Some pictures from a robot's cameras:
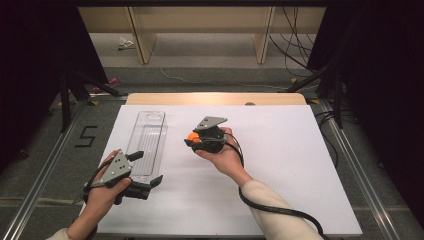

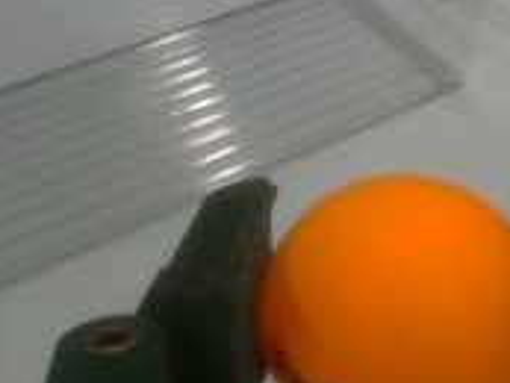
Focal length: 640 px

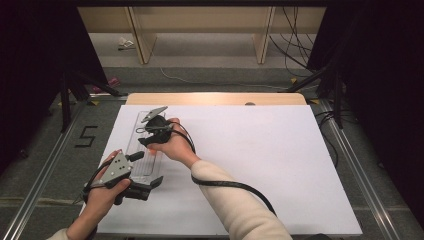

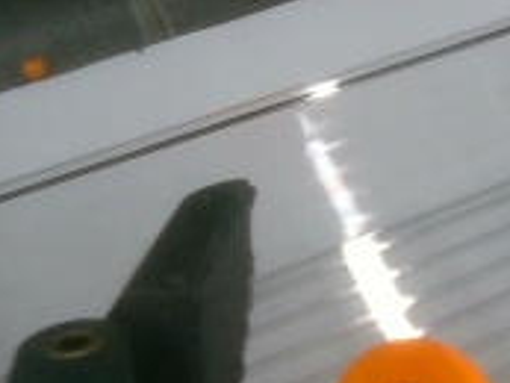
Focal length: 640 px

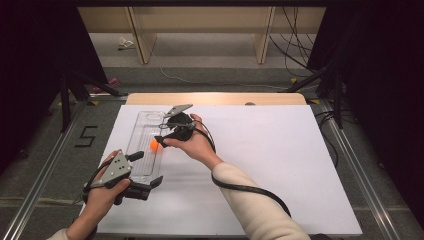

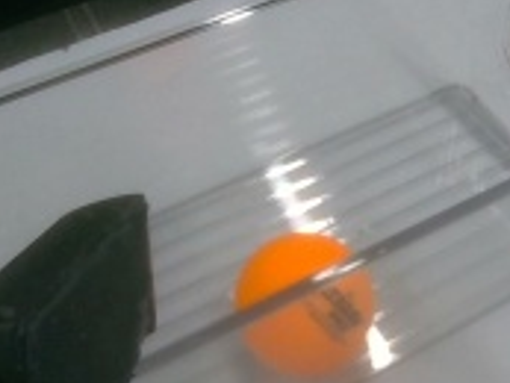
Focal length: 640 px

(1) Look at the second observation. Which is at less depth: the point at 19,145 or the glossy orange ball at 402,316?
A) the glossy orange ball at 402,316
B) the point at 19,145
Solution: A
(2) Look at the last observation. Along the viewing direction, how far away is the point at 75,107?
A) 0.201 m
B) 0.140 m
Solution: A
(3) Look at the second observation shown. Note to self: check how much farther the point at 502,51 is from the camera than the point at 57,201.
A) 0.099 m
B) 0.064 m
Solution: B
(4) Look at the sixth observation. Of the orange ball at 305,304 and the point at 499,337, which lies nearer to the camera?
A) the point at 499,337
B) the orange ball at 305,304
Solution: B
